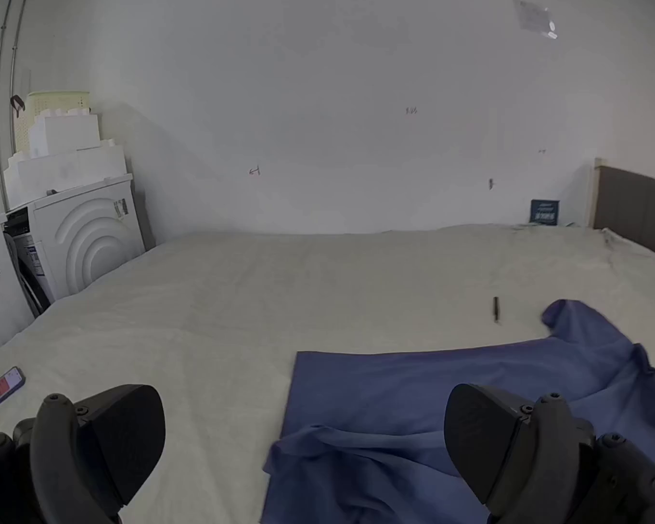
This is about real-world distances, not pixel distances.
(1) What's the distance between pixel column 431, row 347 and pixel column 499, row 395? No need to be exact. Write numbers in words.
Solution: thirty-eight centimetres
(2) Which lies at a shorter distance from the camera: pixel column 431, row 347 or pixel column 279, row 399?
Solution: pixel column 279, row 399
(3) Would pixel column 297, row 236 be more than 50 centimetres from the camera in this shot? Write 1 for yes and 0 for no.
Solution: 1
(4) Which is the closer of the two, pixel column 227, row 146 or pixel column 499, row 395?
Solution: pixel column 499, row 395
